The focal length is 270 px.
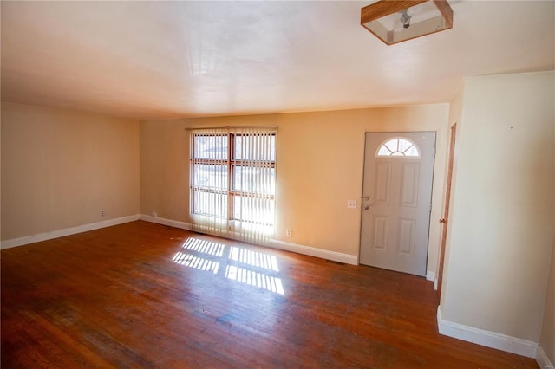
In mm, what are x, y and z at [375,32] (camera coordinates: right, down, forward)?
(526, -821, 1439)

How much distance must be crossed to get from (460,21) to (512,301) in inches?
93.9

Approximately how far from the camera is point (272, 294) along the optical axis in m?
3.32

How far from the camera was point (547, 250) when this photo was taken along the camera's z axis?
88.4 inches

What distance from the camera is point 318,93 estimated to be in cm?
314

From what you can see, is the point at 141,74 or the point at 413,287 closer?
the point at 141,74

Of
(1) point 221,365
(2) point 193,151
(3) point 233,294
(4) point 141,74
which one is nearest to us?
(1) point 221,365

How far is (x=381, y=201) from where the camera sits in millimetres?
4074

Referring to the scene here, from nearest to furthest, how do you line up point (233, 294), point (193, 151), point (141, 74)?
point (141, 74), point (233, 294), point (193, 151)

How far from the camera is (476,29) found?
5.04 ft

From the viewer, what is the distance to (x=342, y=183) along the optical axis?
4.29 metres

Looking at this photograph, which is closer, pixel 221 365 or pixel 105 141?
pixel 221 365

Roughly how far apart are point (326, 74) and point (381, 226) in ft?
8.58

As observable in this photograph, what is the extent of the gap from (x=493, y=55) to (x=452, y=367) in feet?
8.07

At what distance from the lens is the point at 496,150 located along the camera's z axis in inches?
91.9

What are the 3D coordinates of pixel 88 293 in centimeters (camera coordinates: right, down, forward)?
(-228, 131, 321)

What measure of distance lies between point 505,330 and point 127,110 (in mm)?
6009

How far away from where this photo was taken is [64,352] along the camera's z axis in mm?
2273

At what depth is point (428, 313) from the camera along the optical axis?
298cm

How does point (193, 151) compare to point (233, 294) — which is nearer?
point (233, 294)

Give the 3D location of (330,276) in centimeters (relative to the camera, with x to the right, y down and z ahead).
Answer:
(77, 133, 385)

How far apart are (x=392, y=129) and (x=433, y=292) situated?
7.47 ft

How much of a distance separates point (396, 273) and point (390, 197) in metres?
1.13
